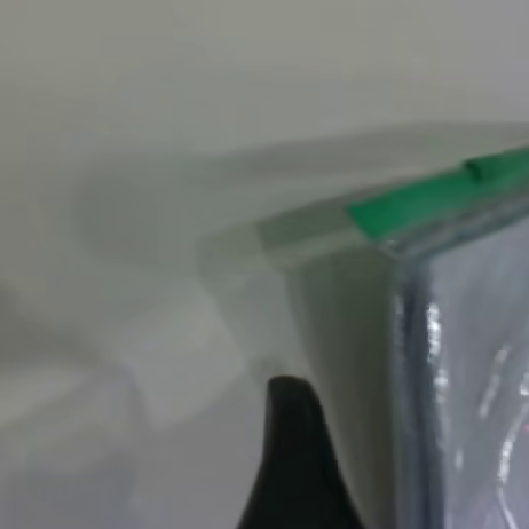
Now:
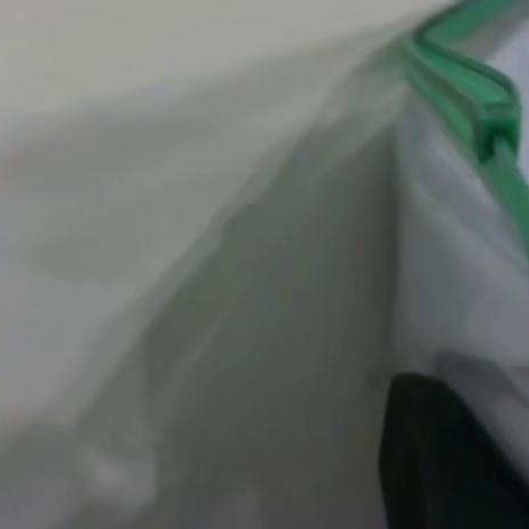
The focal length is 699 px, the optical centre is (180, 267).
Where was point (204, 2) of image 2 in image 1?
[456, 63]
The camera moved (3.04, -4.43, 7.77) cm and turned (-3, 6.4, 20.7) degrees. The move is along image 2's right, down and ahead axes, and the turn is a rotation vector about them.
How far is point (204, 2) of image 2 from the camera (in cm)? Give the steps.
Same point in image 1: (456, 63)
Lens distortion: small
Corrected for the turn = (456, 63) rotated by (3, -6.4, -20.7) degrees = (281, -40)
Shift in x = 281 − 204 = 77 px
Pixels from centre = 281 − 180 = 101 px
Depth = (focal length × move right − pixels from centre × move ahead) / shift = (699 × 3.04 − 101 × 7.77) / 77 = (2124.96 − 784.77) / 77 = 1340.19 / 77 = 17.4 cm
